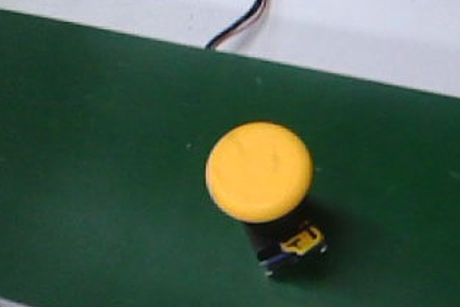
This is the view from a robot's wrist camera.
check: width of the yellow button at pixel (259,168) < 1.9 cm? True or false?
false
